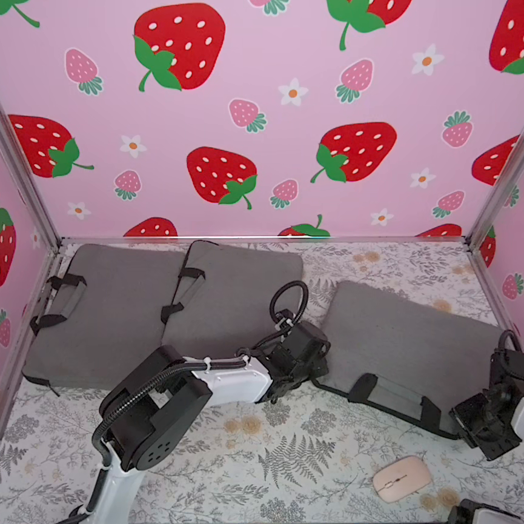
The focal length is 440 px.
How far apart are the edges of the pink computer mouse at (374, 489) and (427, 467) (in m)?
0.117
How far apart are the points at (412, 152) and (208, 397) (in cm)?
84.3
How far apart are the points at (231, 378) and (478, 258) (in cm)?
97.3
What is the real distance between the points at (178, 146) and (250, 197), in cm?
22.9
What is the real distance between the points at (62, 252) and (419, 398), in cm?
97.3
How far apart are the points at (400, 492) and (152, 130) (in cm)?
91.7
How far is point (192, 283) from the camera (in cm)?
106.9
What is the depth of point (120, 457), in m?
0.543
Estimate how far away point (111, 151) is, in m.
1.063
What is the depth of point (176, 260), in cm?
117.2
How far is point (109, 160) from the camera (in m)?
1.086
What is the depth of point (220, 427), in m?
0.901
